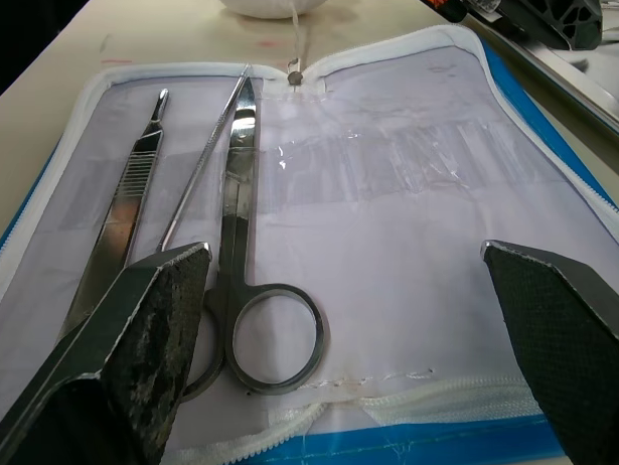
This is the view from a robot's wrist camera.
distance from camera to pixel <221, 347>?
roughly 9.1 cm

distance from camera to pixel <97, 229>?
roughly 11.7 cm

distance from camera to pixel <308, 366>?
roughly 8.8 cm

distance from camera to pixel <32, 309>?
roughly 9.8 cm

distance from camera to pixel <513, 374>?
roughly 8.5 cm

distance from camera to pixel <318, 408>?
roughly 8.2 cm

